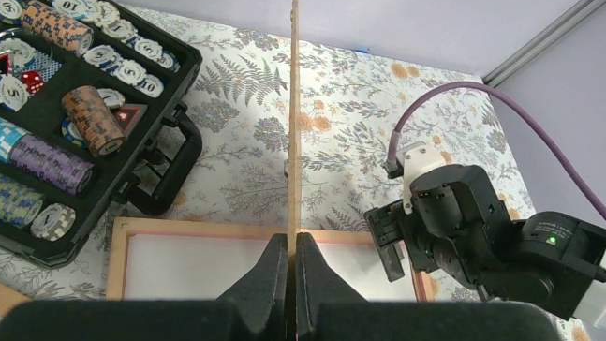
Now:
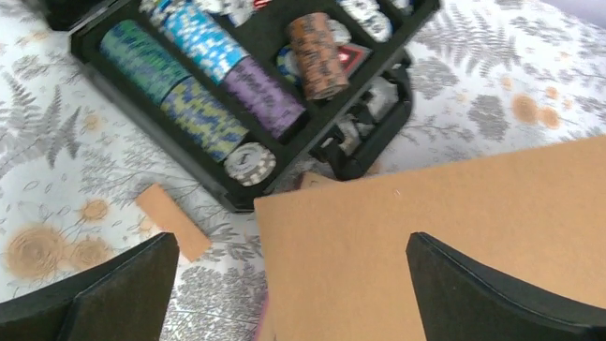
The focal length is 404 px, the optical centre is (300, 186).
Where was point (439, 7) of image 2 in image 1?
[202, 60]
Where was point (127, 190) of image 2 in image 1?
out of view
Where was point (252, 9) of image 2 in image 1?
[28, 95]
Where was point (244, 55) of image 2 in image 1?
[24, 133]
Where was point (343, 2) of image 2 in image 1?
[114, 72]
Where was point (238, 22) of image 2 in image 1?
[15, 107]
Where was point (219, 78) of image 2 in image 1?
[5, 157]
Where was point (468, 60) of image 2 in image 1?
[245, 94]
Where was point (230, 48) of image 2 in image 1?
[9, 130]
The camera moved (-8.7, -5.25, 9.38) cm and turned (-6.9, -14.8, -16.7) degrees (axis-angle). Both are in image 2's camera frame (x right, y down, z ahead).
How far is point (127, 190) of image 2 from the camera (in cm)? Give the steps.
Same point in image 1: out of view, so can't triangulate
Depth ≈ 36.3 cm
